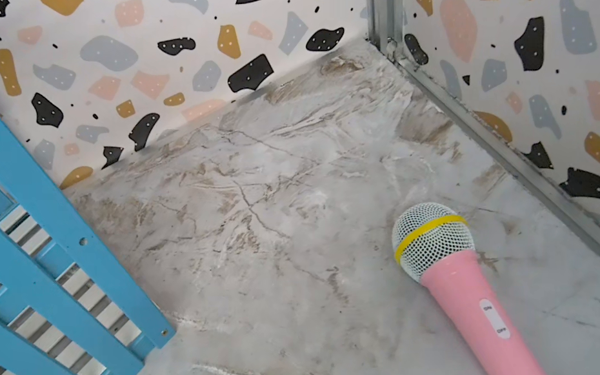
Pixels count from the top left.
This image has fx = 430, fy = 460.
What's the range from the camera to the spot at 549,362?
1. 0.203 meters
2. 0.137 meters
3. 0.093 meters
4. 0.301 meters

4

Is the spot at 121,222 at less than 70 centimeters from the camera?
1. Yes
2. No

1

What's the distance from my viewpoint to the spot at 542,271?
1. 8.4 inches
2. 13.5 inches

2

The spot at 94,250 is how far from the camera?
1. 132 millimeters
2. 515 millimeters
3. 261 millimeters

3

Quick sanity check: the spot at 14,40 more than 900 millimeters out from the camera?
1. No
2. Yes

1

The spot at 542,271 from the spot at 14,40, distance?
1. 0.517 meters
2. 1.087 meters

1

